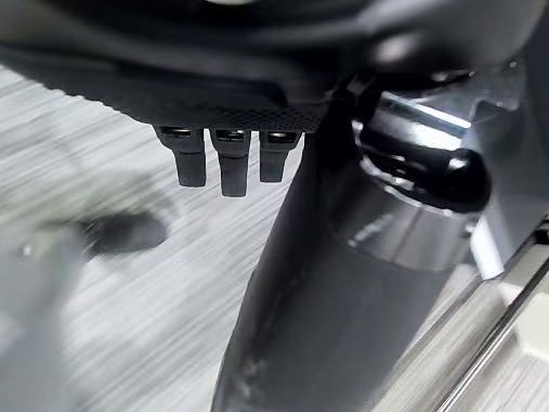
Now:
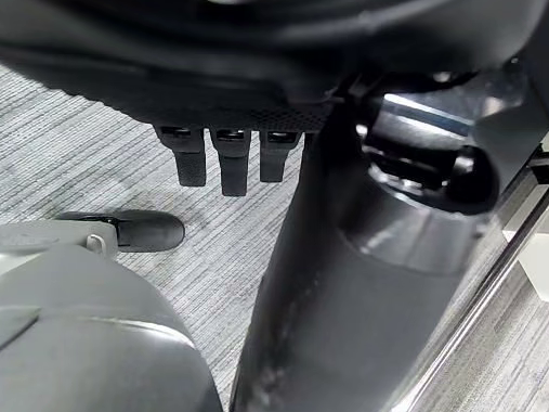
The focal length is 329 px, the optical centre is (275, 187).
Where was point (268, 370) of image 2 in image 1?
on the gripper
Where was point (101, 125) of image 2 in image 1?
hidden
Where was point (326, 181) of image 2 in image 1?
on the gripper
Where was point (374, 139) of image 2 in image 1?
on the gripper
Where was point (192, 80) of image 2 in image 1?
on the gripper
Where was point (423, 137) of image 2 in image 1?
moved
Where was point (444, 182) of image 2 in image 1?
on the gripper
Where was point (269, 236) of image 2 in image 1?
hidden
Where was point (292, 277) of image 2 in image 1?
on the gripper
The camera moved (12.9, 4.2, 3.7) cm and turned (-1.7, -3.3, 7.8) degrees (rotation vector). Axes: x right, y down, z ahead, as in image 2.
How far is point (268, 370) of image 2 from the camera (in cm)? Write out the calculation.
Match in image 1: it moves with the camera, so can't triangulate
Depth by eye: about 8.5 cm
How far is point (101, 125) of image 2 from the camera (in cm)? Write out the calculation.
Match in image 1: hidden, so can't triangulate
Depth by eye: about 59.9 cm
